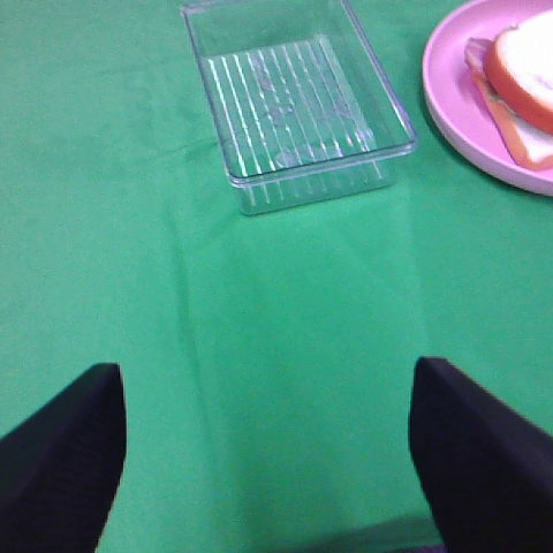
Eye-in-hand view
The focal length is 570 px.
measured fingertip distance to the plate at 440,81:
41.3 cm
